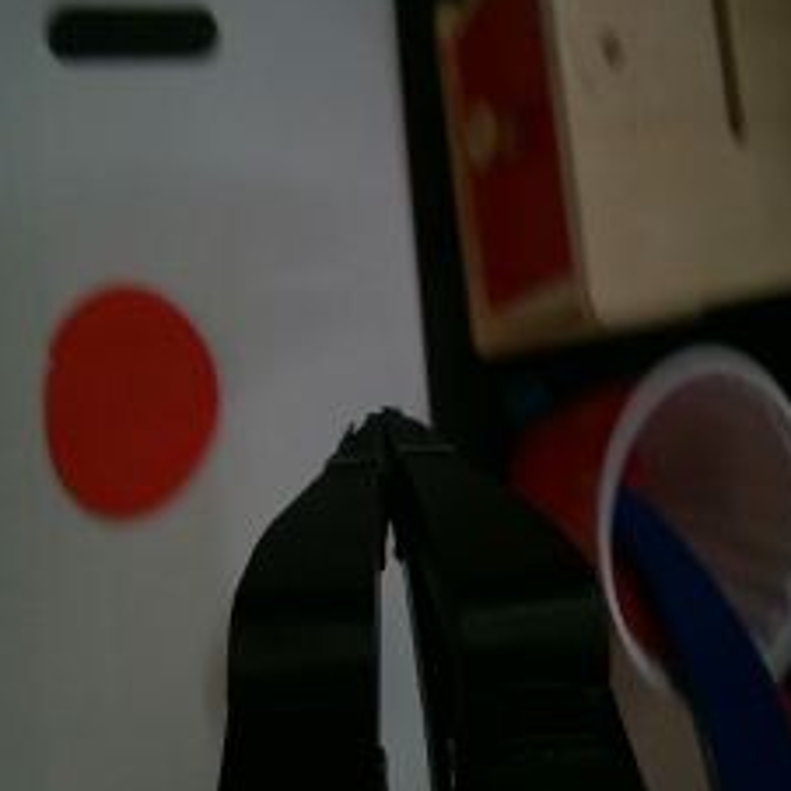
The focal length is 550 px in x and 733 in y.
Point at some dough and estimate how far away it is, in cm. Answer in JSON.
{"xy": [131, 400], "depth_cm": 26.0}
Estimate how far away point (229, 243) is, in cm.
27.5
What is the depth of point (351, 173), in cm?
29.1
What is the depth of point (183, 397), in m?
0.266
